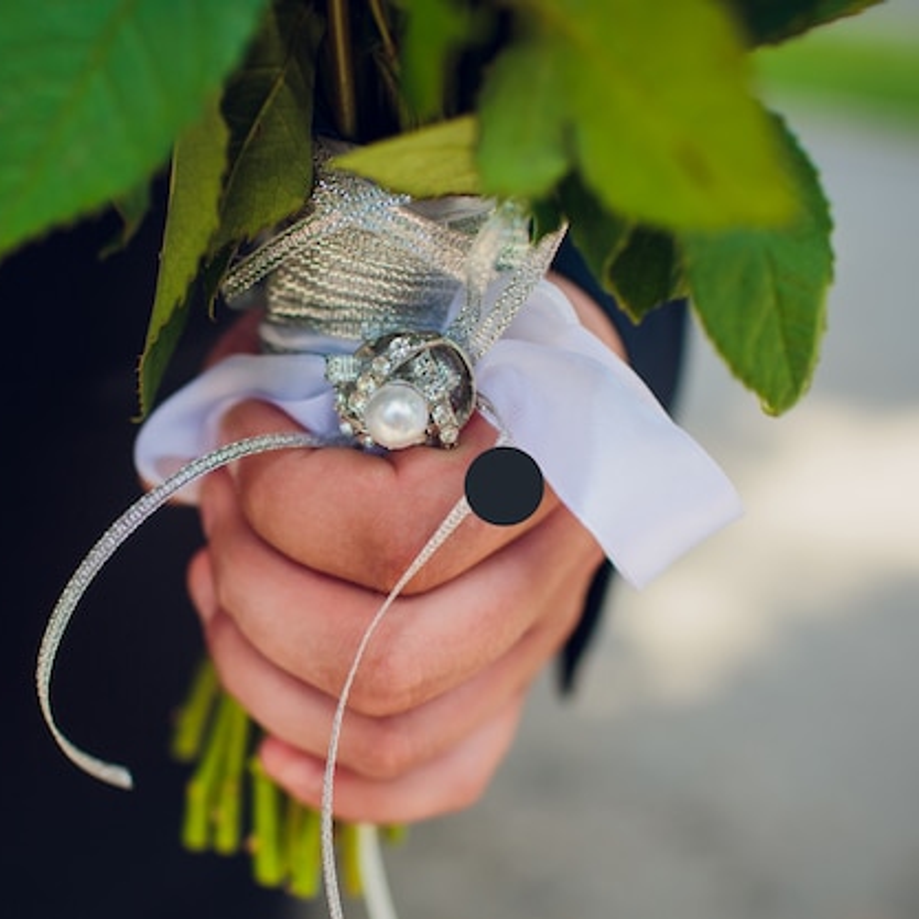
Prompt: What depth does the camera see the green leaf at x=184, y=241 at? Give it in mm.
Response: approx. 371 millimetres

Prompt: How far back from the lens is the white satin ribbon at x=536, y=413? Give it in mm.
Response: approx. 425 millimetres

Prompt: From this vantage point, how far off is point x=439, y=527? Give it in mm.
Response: approx. 421 millimetres

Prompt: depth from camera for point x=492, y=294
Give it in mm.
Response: approx. 434 millimetres

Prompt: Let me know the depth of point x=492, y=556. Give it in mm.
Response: approx. 447 millimetres

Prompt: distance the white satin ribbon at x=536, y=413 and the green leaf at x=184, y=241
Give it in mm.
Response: approx. 96 millimetres

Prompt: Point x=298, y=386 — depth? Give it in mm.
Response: approx. 453 millimetres

